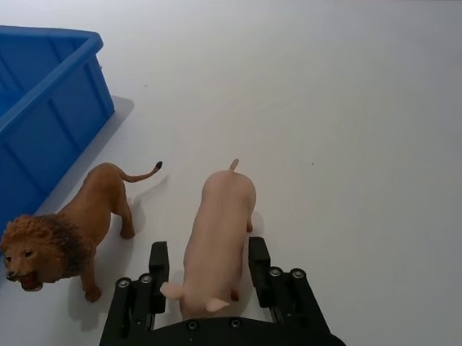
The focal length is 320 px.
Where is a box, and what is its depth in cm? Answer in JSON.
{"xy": [22, 137], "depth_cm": 20.8}
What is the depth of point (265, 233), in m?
0.203
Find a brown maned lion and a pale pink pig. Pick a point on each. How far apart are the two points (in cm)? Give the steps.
Brown maned lion: pixel (70, 233), depth: about 15.0 cm
Pale pink pig: pixel (217, 233), depth: about 16.1 cm
Difference in the image plane: about 6.9 cm
Depth difference = 16.1 - 15.0 = 1.1 cm
Total distance = sqrt(difference in the image plane^2 + depth difference^2) = sqrt(6.9^2 + 1.1^2) = 7.0 cm
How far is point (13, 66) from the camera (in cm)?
31.4
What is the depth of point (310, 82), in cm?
29.8
